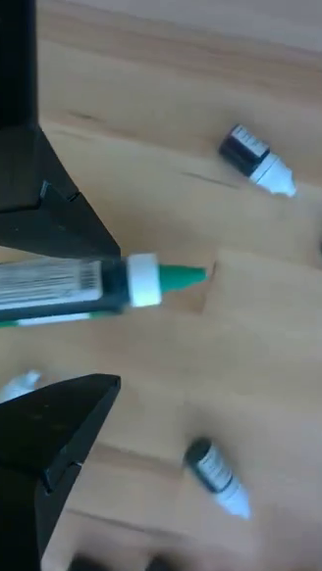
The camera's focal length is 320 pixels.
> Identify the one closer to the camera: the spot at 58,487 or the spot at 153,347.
The spot at 58,487.
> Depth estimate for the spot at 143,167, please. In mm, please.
184 millimeters.
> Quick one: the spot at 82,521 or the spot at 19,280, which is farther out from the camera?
The spot at 82,521.
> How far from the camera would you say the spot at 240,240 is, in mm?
183 millimeters.
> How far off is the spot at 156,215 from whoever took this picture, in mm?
183 millimeters.
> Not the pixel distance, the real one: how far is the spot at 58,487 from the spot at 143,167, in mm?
162 millimeters.
